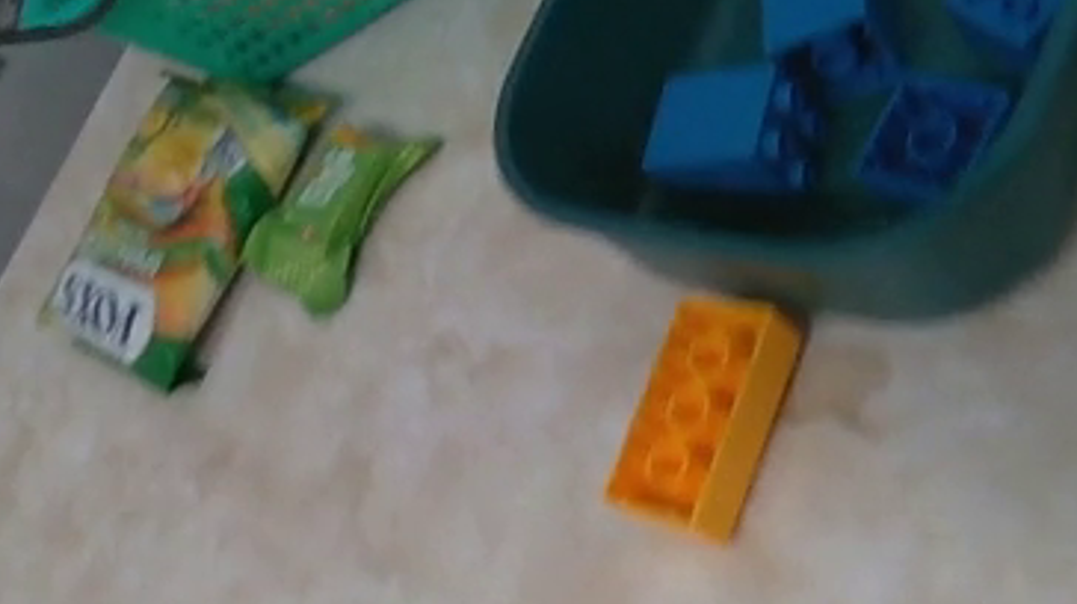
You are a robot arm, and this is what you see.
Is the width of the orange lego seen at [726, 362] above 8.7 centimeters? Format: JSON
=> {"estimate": false}
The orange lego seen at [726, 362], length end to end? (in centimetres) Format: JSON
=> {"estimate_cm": 6.4}
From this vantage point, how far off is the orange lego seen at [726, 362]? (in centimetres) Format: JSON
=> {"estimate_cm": 32.0}
